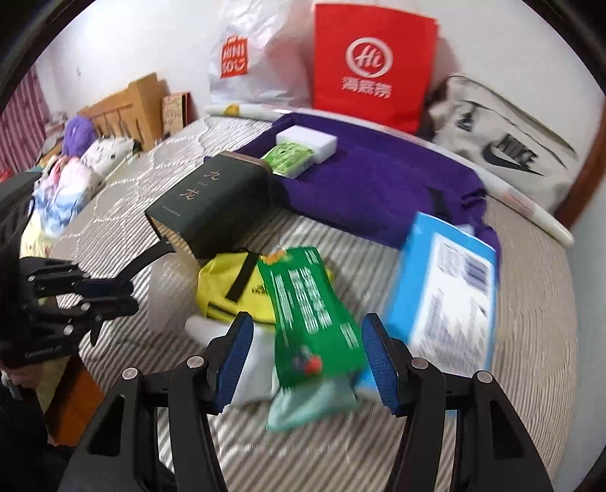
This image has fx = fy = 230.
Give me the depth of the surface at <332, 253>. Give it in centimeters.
23.7
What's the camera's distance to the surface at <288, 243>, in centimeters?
24.2
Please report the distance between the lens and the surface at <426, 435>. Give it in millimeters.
43
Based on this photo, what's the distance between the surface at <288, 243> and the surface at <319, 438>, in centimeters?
18.6
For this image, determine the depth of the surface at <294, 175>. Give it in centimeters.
28.5
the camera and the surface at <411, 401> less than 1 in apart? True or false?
False
